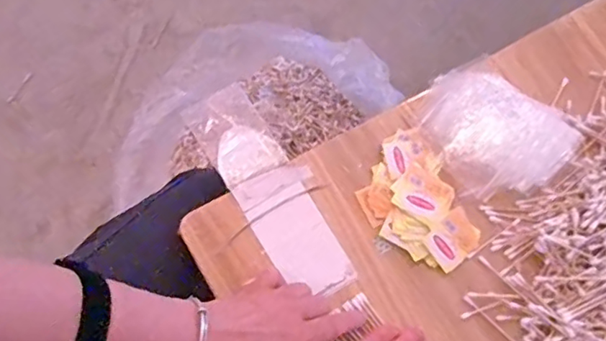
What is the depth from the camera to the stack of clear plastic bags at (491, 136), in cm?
55.3
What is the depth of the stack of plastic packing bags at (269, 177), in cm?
52.2
